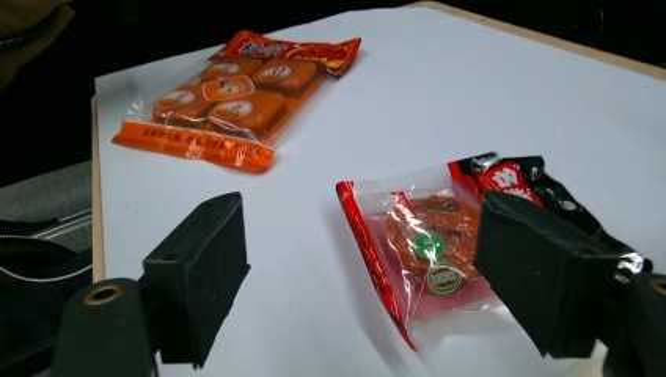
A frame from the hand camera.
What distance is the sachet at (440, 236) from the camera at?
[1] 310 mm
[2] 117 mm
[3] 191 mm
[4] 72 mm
3
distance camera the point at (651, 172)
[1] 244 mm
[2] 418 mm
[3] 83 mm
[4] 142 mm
1
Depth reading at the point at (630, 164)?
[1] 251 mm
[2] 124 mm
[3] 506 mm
1
